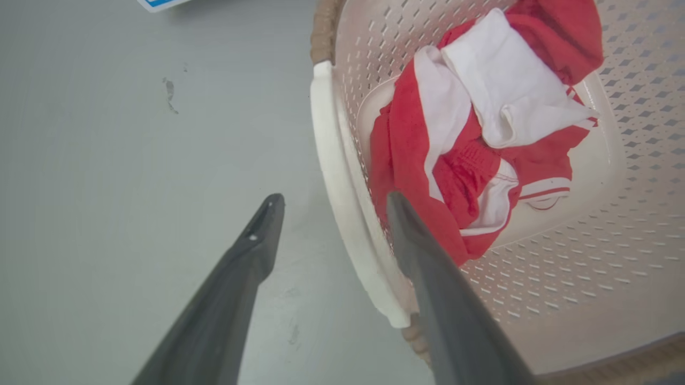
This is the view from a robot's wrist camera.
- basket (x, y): (x=561, y=267)
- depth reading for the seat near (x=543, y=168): no seat visible
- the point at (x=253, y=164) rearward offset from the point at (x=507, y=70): 0.097 meters
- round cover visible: NO
